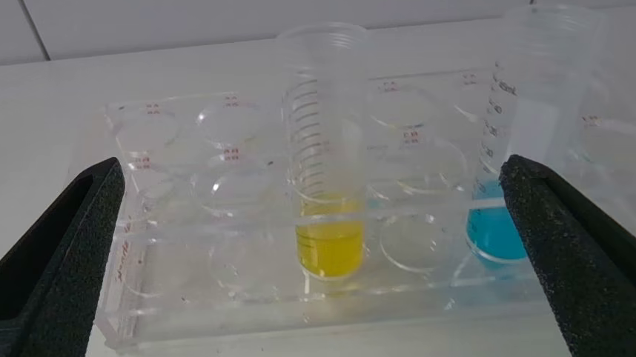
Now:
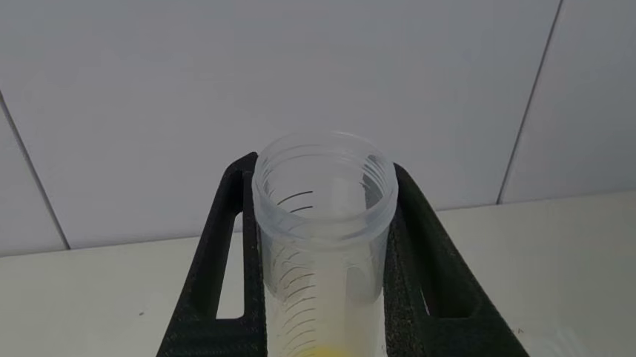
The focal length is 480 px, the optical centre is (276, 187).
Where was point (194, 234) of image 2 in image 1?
[178, 45]
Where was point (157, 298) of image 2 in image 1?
[140, 99]
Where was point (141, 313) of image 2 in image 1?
[123, 112]
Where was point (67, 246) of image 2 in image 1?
[47, 57]
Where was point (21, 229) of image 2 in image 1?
out of view
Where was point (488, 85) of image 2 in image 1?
out of view
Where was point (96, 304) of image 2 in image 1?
[75, 105]
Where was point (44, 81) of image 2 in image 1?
out of view
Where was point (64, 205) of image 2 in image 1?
[39, 2]
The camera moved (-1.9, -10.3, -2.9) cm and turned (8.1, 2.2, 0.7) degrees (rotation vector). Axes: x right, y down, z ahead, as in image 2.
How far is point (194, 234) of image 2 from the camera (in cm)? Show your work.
In image 1: (178, 45)
Lens distortion: small
With the camera's turn undone = (178, 45) rotated by (-8.1, -2.2, -0.7) degrees = (161, 117)
Parallax in y = 117 - 234 = -117 px
Pixels from centre = 117 - 187 = -70 px
Depth = (focal length * move down - pixels from centre * move ahead) / parallax = (480 * (-10.3) - (-70) * (-2.9)) / (-117) = (-4944 - 203) / (-117) = -5147 / (-117) = 44.0 cm
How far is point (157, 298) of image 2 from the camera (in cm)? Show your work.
In image 1: (140, 99)
Lens distortion: small
With the camera's turn undone = (140, 99) rotated by (-8.1, -2.2, -0.7) degrees = (121, 169)
Parallax in y = 169 - 298 = -129 px
Pixels from centre = 169 - 187 = -18 px
Depth = (focal length * move down - pixels from centre * move ahead) / parallax = (480 * (-10.3) - (-18) * (-2.9)) / (-129) = (-4944 - 52.2) / (-129) = -4996.2 / (-129) = 38.7 cm
